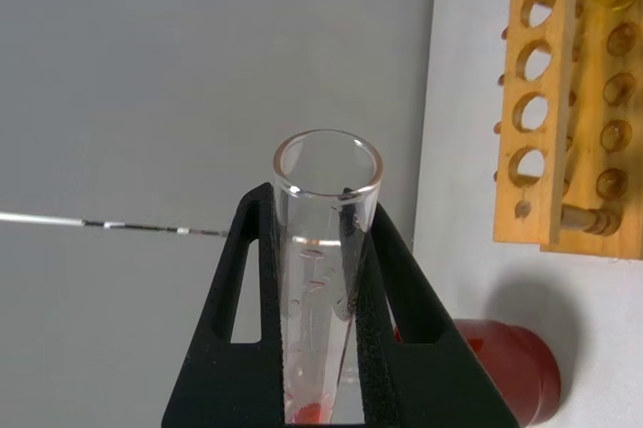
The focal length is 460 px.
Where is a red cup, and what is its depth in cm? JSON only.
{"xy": [509, 372], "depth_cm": 29.1}
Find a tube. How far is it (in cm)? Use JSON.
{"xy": [316, 299], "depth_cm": 11.3}
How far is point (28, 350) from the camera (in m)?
0.360
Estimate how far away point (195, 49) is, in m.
0.395
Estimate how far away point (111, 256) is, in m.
0.378
